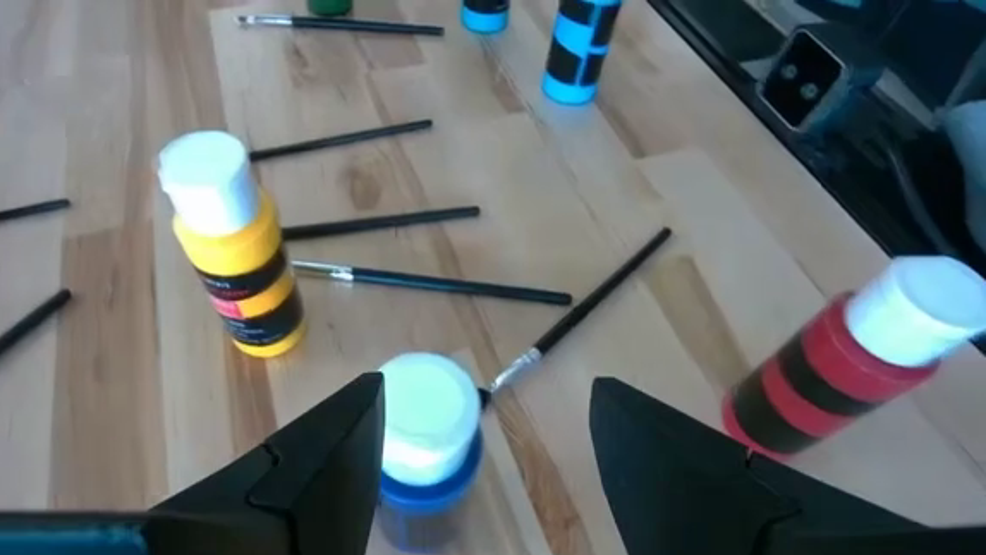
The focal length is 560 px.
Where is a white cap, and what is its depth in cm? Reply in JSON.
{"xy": [426, 449], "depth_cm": 12.2}
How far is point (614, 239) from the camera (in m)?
0.286
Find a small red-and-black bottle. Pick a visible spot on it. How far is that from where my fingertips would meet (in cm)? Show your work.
Where the fingertips would meet: pixel (491, 411), depth ≈ 11.0 cm
Small red-and-black bottle: pixel (840, 358), depth ≈ 16.9 cm
Forward = object depth - fingertip depth = 16.9 - 11.0 = 5.9 cm
Right of the fingertips ≈ 11.3 cm
Down from the fingertips ≈ -0.5 cm
Distance = sqrt(forward^2 + right^2 + down^2) = sqrt(5.9^2 + 11.3^2 + (-0.5)^2) = 12.8 cm
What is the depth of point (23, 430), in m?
0.221
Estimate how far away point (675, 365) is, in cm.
24.7
